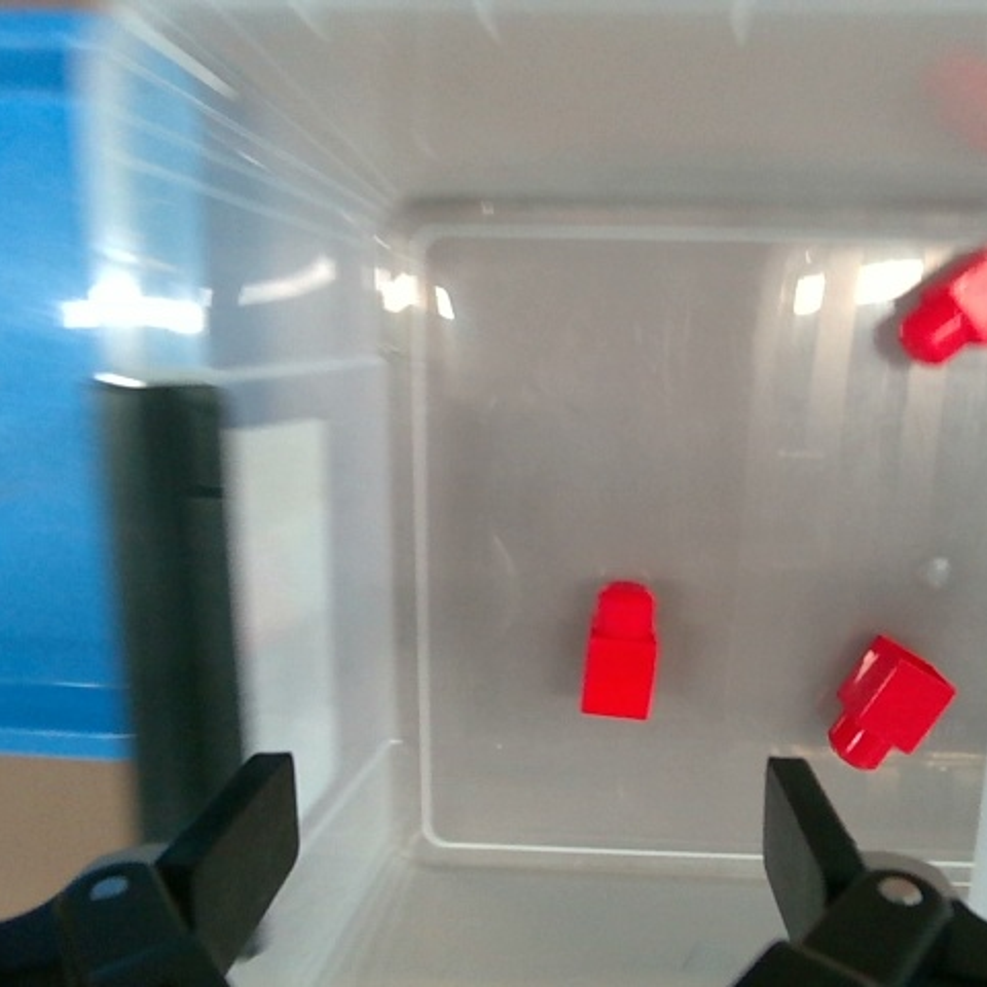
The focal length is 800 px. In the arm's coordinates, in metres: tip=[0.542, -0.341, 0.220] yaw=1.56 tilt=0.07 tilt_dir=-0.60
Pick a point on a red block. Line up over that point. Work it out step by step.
Red block: pixel (617, 677)
Spot straight below the gripper: (577, 565)
Offset right in the image ≈ 0.018 m
Offset up in the image ≈ -0.043 m
Image right, in the arm's axes = (cos(yaw), sin(yaw)) = (cos(1.56), sin(1.56)) = (0.011, 1.000)
Image up, in the arm's axes = (-sin(yaw), cos(yaw)) = (-1.000, 0.011)
Move = offset right · image right + offset up · image up = 0.018 · (0.011, 1.000) + (-0.043) · (-1.000, 0.011) = (0.043, 0.018) m
Target = tip + move = (0.542, -0.341) + (0.043, 0.018) = (0.585, -0.323) m
Length of the move = √(0.043² + 0.018²) = 0.047 m
Lined up to begin with (within 0.02 m)? 0.047 ≥ 0.02, so no
